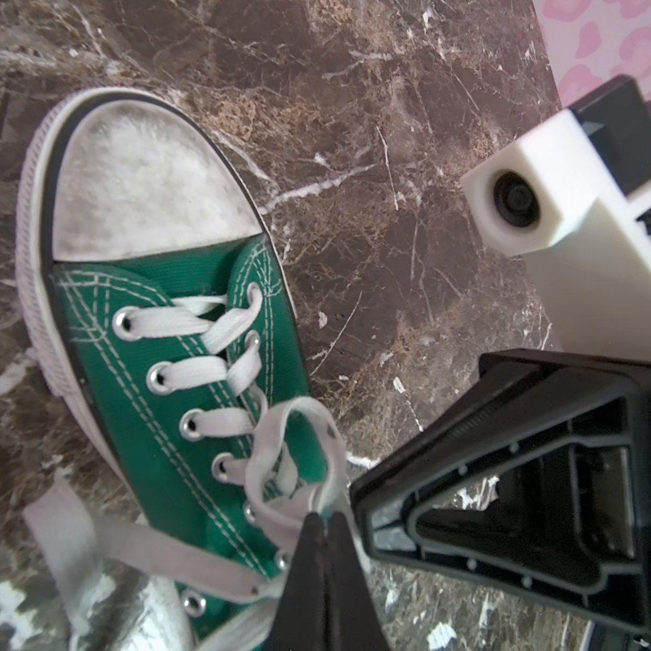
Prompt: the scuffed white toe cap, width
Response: 0.054 metres

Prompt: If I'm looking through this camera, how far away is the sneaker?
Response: 0.109 metres

